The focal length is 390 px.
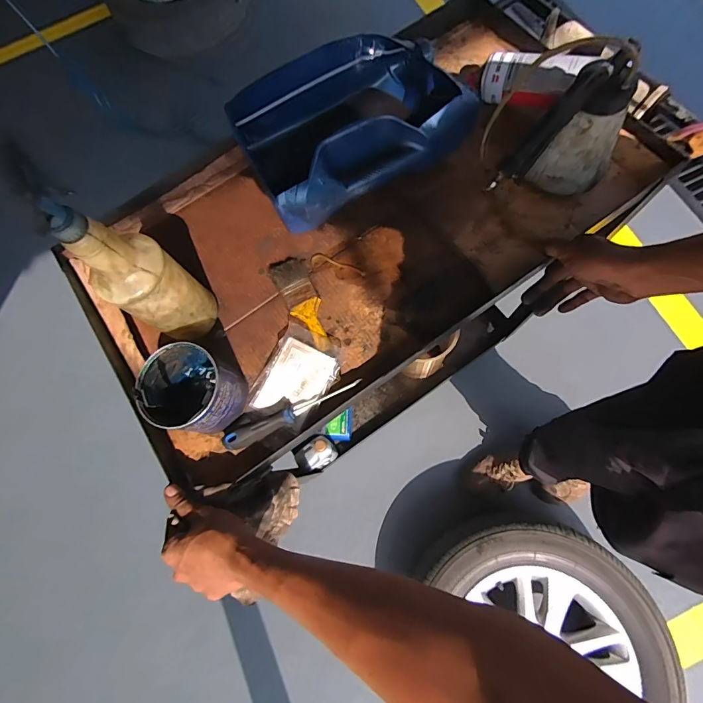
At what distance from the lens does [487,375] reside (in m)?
1.289

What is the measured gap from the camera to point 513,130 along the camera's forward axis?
2.034ft

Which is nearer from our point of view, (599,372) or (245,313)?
(245,313)

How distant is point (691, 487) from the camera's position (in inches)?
18.84

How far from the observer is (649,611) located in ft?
3.018

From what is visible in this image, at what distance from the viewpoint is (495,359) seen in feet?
4.230

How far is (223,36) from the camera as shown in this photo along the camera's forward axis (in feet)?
6.229

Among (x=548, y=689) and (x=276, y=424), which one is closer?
(x=548, y=689)

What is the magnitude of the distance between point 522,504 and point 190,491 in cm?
103.7

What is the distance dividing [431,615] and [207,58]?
245.2 cm

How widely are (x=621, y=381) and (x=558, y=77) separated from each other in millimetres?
906

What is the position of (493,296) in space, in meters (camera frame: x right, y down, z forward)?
(0.192, -0.074, 0.532)

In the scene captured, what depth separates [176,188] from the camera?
25.27 inches

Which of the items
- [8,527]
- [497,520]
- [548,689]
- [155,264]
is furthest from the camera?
[8,527]

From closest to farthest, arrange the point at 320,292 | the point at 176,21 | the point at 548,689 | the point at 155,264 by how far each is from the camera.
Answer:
1. the point at 548,689
2. the point at 155,264
3. the point at 320,292
4. the point at 176,21

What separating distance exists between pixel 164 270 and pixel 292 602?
36.2cm

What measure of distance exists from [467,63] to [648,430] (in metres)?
0.635

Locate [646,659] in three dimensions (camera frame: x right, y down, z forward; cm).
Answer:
(67.0, 69.9, 89.4)

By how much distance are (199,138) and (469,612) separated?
78.95 inches

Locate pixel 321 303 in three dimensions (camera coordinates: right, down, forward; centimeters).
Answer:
(-4.3, -7.0, 57.2)

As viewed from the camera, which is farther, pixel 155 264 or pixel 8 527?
pixel 8 527

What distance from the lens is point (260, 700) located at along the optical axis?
1.152m

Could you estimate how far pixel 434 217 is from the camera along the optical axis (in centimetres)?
59.5
